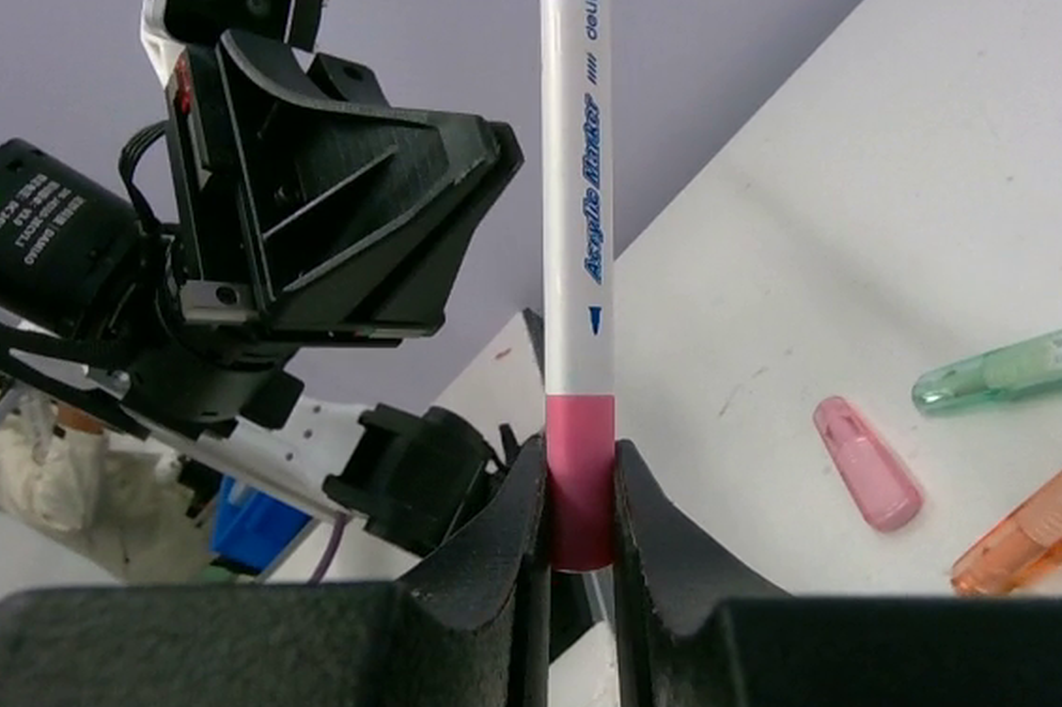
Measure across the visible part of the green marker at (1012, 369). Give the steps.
Physical size ≈ 2.4 cm
Opposite edges: (1008, 346), (1018, 397)
Size in the image = sqrt((1018 - 1008)^2 + (397 - 346)^2) = 52 px
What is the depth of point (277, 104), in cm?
21.1
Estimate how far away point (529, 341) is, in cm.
71.3
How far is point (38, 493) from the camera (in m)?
1.359
